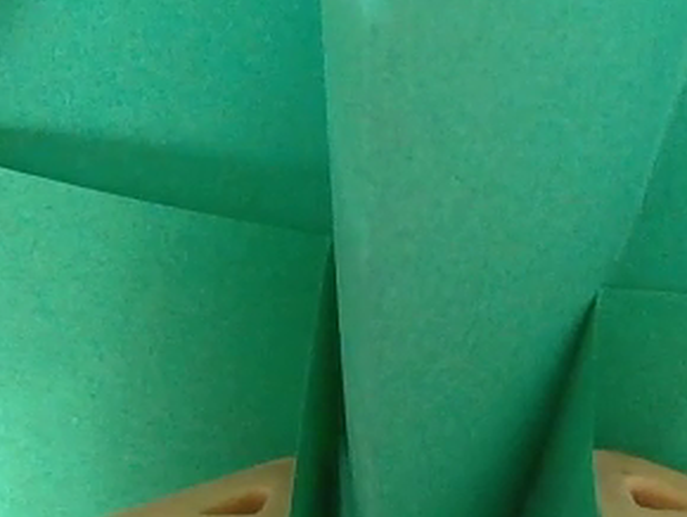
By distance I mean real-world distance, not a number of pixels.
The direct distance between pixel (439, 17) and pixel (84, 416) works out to 6 cm.
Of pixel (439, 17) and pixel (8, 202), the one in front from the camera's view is pixel (439, 17).
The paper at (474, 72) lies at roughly 7 cm from the camera.
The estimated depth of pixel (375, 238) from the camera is 7 cm.
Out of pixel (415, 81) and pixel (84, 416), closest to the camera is pixel (415, 81).
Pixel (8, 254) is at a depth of 10 cm.
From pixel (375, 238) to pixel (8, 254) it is 5 cm.
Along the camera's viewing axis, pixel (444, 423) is 8 cm out.
